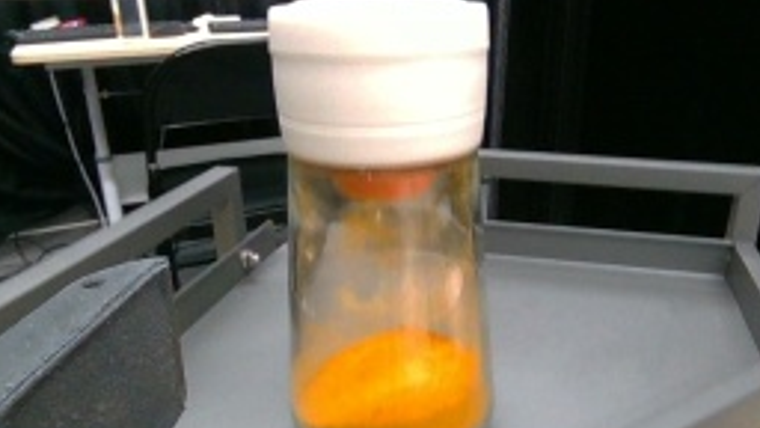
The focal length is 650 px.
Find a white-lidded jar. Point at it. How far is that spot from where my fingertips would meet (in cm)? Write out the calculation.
Where the fingertips would meet: pixel (478, 297), depth: about 11.4 cm
White-lidded jar: pixel (378, 54), depth: about 13.9 cm
Forward = object depth - fingertip depth = 13.9 - 11.4 = 2.5 cm
Right of the fingertips: about -1.9 cm
Down from the fingertips: about -5.0 cm
Distance = sqrt(forward^2 + right^2 + down^2) = sqrt(2.5^2 + (-1.9)^2 + (-5.0)^2) = 5.9 cm
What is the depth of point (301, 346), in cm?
18.2
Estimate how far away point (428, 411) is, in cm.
17.8
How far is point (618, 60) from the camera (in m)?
1.462
